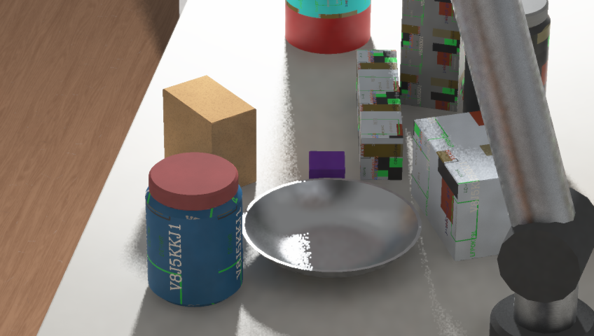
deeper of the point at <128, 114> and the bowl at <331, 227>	The point at <128, 114>
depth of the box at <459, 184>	1.95 m
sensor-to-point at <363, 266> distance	1.97 m
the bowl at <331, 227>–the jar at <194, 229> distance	0.19 m
